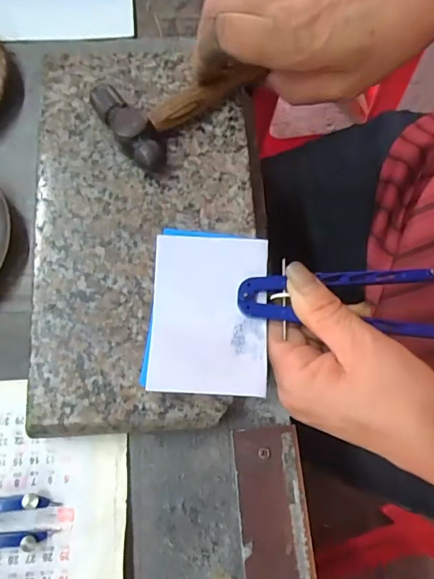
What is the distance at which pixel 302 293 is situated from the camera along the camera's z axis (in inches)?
9.38

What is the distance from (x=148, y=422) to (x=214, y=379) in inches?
1.67

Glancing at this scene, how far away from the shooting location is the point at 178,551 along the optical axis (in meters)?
0.237

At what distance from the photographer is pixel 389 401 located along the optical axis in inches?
8.00

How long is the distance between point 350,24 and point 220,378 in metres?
0.198

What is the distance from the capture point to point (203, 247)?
10.28 inches

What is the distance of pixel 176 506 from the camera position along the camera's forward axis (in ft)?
0.799

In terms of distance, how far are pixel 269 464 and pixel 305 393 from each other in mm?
54

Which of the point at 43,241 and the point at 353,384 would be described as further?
the point at 43,241

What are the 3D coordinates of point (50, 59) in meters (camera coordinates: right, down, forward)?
(-0.113, -0.156, 0.298)

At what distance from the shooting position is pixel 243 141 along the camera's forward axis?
285mm

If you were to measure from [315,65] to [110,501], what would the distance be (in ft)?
0.867

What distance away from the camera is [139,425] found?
0.763 ft

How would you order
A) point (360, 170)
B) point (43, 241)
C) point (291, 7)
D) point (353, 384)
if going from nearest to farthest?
point (353, 384) → point (291, 7) → point (43, 241) → point (360, 170)

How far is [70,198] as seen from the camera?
0.882 ft

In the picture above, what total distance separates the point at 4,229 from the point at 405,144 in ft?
1.135

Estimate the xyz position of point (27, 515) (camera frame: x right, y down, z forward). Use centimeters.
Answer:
(-10.2, 12.2, 23.7)

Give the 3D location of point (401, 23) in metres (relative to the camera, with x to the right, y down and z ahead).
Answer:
(0.096, -0.139, 0.230)

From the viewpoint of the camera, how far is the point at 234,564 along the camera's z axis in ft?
0.777

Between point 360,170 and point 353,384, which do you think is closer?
point 353,384

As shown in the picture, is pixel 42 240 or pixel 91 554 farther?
pixel 42 240

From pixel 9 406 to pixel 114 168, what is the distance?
0.511 ft

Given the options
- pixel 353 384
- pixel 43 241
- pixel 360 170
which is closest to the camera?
pixel 353 384
